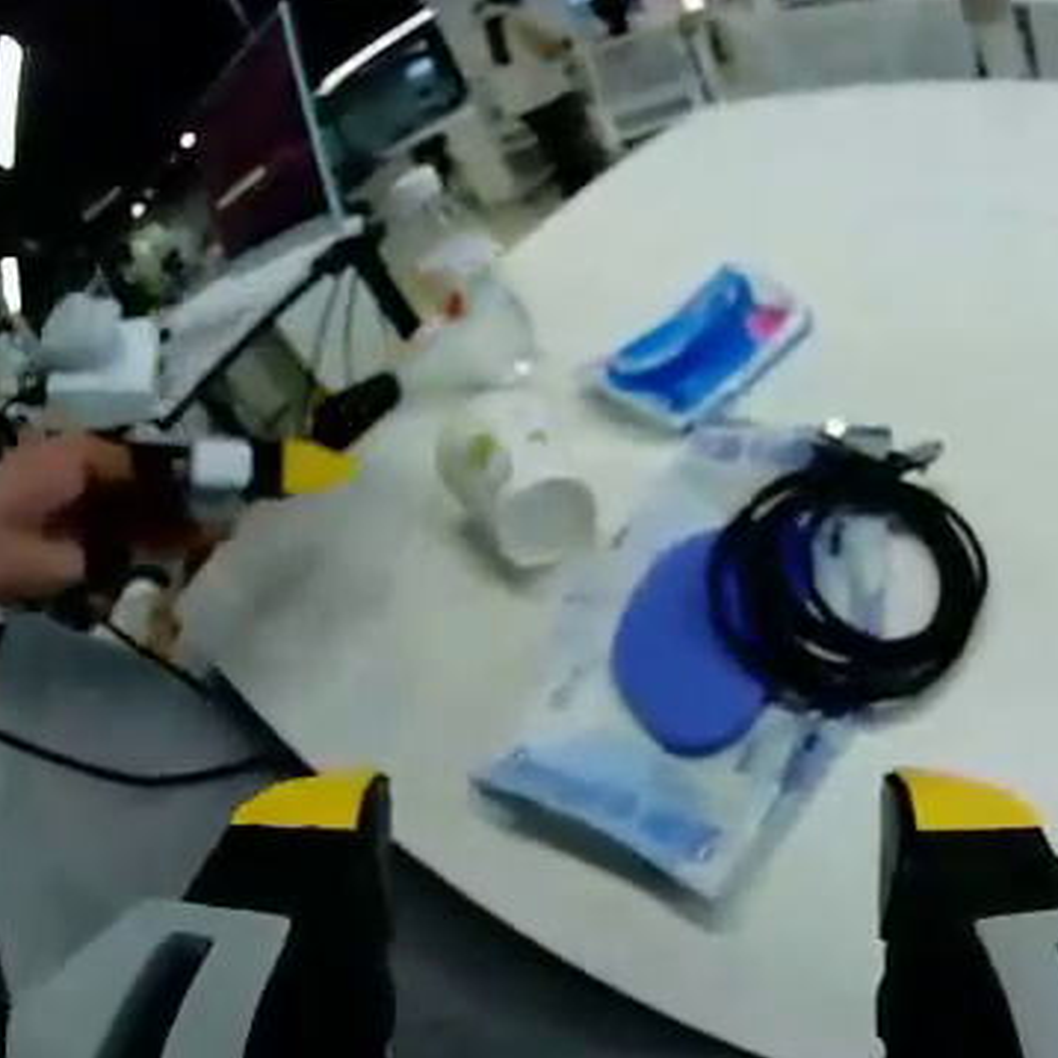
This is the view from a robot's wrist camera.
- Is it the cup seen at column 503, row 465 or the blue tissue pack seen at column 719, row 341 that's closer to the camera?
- In this photo, of the cup seen at column 503, row 465 and the blue tissue pack seen at column 719, row 341, the one closer to the camera is the cup.
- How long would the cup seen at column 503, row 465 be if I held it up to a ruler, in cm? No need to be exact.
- The overall length of the cup seen at column 503, row 465 works out to 10 cm.
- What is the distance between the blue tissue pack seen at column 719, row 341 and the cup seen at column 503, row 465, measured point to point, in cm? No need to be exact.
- The estimated distance from the cup seen at column 503, row 465 to the blue tissue pack seen at column 719, row 341 is 17 cm.
